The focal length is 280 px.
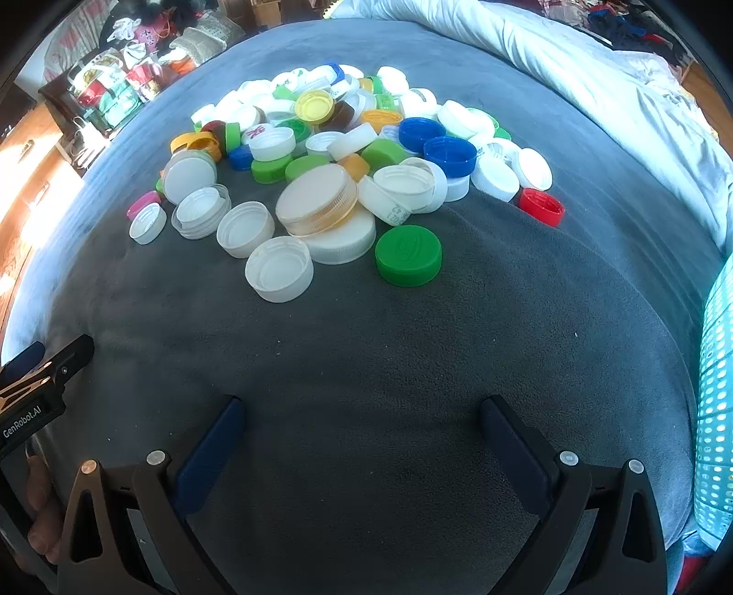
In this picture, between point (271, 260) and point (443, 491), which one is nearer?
point (443, 491)

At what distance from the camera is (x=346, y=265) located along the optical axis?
0.412ft

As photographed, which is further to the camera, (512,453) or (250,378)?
(250,378)

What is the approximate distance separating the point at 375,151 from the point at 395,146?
0.012 m

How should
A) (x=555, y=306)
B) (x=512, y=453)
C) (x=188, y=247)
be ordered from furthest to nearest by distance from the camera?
(x=188, y=247) > (x=555, y=306) > (x=512, y=453)

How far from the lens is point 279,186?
160mm

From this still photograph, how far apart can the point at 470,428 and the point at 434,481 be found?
0.081 feet

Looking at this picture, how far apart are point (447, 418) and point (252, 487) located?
3.22 inches

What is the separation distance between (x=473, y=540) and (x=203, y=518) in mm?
112

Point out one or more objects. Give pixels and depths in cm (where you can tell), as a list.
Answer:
- turquoise perforated basket (716,412)
- green cap (407,256): 11.5 cm
- blue blanket (366,347): 11.1 cm
- white duvet (571,59)
- white cap (280,269): 11.6 cm

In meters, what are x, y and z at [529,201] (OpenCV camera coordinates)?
(0.100, -0.069, 0.136)

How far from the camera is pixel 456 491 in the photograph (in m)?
0.087

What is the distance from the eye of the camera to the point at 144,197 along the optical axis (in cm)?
16.0

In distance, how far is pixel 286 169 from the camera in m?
0.154

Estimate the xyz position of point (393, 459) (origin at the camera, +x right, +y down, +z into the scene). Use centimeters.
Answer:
(1.2, 5.3, 9.4)

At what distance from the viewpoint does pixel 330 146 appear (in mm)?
149

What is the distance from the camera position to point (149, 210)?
147mm

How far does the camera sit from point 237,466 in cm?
9.4
